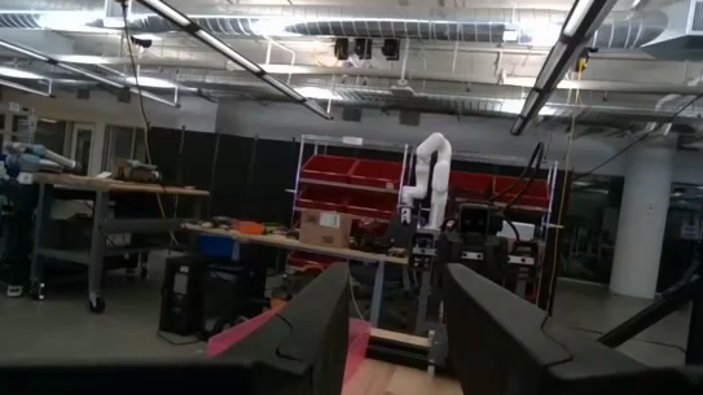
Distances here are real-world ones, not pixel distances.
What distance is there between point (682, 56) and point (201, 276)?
388.6 cm

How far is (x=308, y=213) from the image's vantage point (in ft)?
9.939

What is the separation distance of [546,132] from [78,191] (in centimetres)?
470.7

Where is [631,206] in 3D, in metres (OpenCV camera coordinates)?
(3.158, 0.099, 4.573)

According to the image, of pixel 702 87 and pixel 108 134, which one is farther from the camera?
pixel 108 134

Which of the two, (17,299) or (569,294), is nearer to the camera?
(17,299)

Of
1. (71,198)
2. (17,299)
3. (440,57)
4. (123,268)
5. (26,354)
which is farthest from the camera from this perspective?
(440,57)

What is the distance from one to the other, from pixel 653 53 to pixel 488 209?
3340 millimetres

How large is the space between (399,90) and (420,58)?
412mm

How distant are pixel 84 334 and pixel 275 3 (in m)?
2.993

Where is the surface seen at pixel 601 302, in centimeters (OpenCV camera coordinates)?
(278.4, 116.5, 448.8)

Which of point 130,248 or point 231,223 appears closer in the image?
point 231,223

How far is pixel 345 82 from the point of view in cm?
471.3

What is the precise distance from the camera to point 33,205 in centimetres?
346.8

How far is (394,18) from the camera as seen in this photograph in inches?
133.78

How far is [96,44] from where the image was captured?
4.768 meters

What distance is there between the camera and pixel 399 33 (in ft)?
11.527

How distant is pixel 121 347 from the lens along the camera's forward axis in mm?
2641

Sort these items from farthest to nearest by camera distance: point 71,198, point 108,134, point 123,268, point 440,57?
point 108,134
point 440,57
point 123,268
point 71,198

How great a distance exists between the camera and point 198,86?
491.6 cm

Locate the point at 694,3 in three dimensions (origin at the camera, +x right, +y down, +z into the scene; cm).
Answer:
(225.9, -128.0, 269.3)

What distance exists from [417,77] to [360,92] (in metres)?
0.677

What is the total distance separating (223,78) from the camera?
191.19 inches
